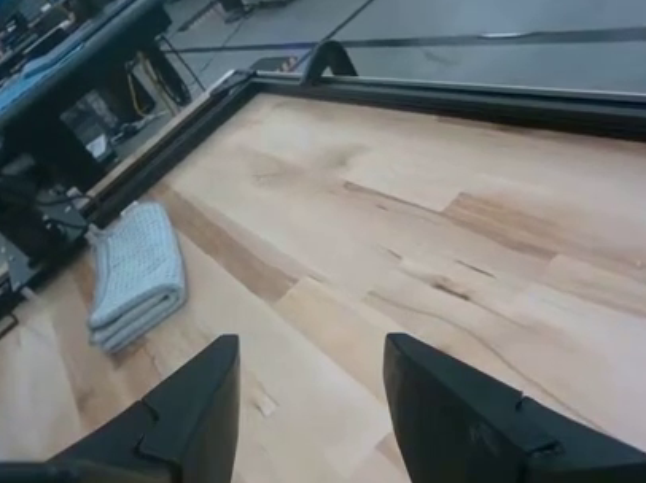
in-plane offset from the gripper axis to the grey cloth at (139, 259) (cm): left 14 and down 13
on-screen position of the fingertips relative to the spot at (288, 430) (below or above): above
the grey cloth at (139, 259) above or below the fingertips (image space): above
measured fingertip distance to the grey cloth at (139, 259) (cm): 44
